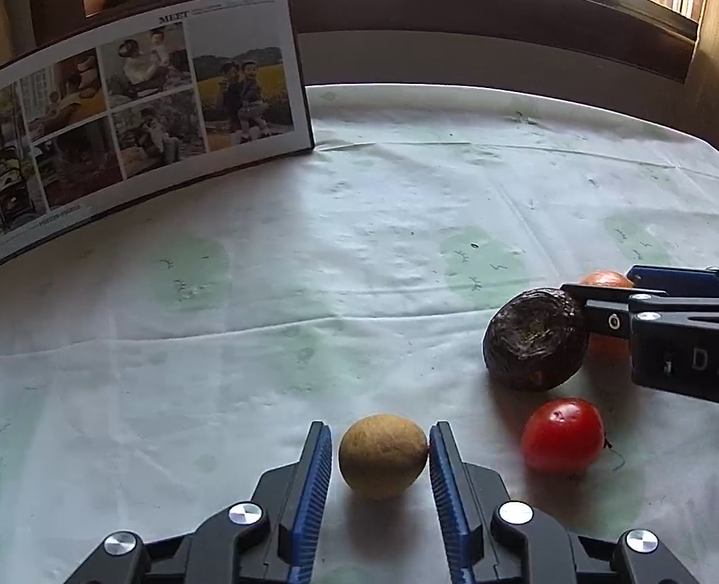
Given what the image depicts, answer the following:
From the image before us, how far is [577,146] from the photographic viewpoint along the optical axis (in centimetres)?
35.1

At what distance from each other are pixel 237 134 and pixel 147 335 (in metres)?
0.179

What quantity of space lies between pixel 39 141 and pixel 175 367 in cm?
21.7

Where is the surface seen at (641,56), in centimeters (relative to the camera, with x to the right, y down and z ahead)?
(55.4, -49.5, 60.5)

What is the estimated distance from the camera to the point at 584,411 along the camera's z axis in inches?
4.63

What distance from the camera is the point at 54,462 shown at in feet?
0.412

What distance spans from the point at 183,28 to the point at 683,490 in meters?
0.391

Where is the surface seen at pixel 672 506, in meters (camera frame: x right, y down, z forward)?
(0.117, 0.077, 0.109)

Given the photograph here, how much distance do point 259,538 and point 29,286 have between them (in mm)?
245

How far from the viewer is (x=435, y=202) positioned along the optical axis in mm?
259

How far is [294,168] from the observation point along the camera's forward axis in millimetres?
296

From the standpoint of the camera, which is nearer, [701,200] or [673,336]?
[673,336]

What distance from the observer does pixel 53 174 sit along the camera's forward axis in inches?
9.29

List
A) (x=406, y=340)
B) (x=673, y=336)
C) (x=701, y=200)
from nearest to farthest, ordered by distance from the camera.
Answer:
(x=673, y=336), (x=406, y=340), (x=701, y=200)

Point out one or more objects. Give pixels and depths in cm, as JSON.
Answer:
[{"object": "pale green-patterned cloth", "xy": [382, 239], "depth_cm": 22.9}]

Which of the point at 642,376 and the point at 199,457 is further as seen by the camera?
the point at 199,457

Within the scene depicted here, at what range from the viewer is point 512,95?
39.6cm

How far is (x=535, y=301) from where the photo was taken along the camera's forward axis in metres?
0.150
